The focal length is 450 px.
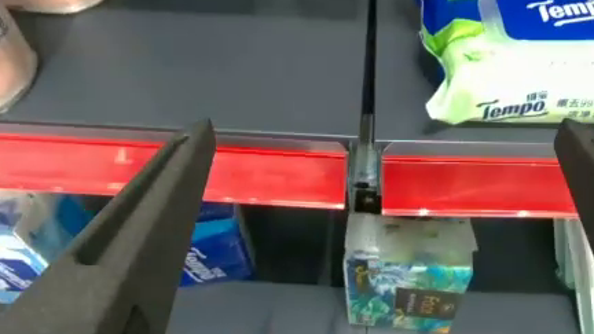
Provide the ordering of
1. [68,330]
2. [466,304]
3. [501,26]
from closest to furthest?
[68,330]
[501,26]
[466,304]

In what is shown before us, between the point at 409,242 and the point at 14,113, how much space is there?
351 mm

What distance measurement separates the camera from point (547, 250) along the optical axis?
62.7 cm

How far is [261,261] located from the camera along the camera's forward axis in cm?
67.8

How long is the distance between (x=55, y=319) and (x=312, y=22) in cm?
32.1

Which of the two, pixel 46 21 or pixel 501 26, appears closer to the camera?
pixel 501 26

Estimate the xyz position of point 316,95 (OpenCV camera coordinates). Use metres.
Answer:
(0.015, -0.049, 0.307)

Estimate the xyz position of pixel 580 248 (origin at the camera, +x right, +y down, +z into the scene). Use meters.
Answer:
(0.367, 0.106, 0.544)

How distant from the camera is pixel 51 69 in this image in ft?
1.141

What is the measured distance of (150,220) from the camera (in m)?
0.092

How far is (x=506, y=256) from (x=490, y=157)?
17.07 inches

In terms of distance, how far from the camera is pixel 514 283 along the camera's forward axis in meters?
0.607

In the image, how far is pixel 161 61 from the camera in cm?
34.3

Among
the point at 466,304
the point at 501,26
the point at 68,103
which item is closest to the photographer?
the point at 501,26

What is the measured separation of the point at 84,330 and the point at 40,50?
353 mm

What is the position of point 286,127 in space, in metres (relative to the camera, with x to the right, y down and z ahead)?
(-0.006, -0.026, 0.292)

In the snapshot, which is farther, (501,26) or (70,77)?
(70,77)

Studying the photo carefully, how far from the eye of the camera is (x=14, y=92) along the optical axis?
0.311 meters

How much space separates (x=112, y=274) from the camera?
8.0 centimetres

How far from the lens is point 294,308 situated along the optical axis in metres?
0.633

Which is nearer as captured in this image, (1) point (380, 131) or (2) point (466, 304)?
(1) point (380, 131)

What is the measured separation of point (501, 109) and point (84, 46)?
0.310 meters

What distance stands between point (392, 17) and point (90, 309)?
0.336 metres
